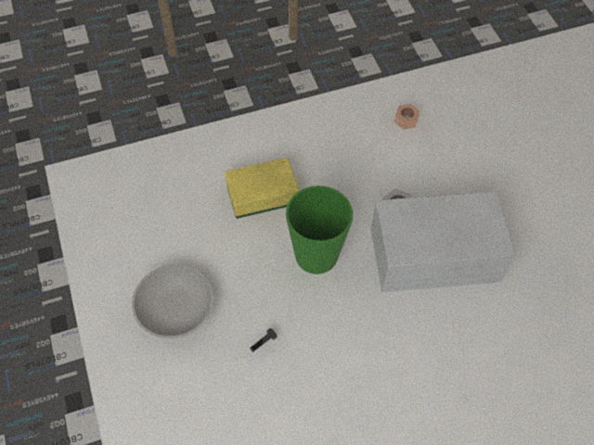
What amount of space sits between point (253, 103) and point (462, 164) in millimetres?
1193

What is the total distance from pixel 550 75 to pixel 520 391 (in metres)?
0.52

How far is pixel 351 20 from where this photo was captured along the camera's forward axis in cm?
231.5

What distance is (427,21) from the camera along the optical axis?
2.32m

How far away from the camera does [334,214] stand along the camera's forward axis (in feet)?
2.98

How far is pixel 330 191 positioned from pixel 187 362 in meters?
0.27

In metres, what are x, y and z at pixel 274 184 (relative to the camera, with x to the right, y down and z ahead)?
(-0.030, -0.052, 0.965)

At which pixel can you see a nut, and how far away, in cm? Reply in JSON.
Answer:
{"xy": [405, 120], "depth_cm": 104.7}

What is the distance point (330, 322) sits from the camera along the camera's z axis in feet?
2.96

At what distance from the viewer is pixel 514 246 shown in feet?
3.15

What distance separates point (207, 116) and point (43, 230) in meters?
0.56

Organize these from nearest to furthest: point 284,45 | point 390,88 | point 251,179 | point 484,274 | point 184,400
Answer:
point 184,400 → point 484,274 → point 251,179 → point 390,88 → point 284,45

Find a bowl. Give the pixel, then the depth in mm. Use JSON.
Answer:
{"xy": [172, 301], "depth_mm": 909}

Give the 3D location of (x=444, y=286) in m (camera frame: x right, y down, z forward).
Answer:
(0.189, 0.083, 0.926)

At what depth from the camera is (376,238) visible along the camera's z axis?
0.93 m

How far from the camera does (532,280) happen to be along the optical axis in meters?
0.93

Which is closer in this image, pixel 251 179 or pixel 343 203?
pixel 343 203

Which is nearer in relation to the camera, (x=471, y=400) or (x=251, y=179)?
(x=471, y=400)

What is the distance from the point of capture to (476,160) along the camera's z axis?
3.387ft
